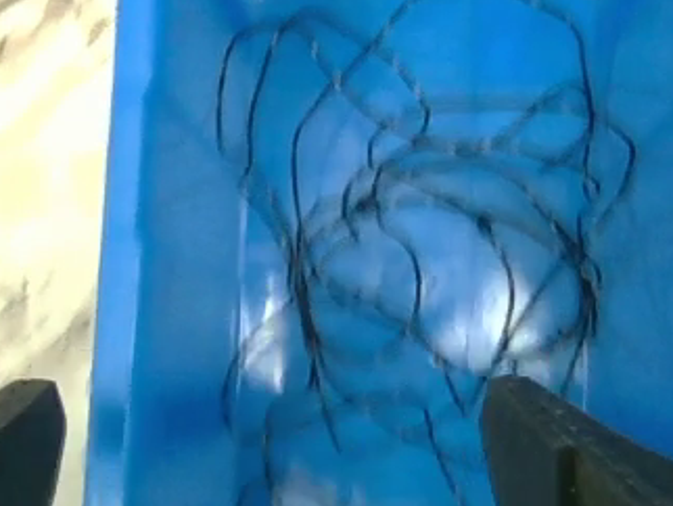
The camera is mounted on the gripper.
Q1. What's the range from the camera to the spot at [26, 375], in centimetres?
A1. Roughly 31.0 centimetres

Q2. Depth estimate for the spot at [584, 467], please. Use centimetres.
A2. Roughly 10.0 centimetres

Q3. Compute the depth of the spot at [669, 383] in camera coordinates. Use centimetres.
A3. Roughly 20.6 centimetres

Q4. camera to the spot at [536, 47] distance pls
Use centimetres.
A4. Roughly 29.7 centimetres

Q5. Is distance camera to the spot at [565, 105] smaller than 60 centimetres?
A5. Yep

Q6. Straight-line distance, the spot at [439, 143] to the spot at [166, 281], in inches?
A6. Roughly 5.0 inches

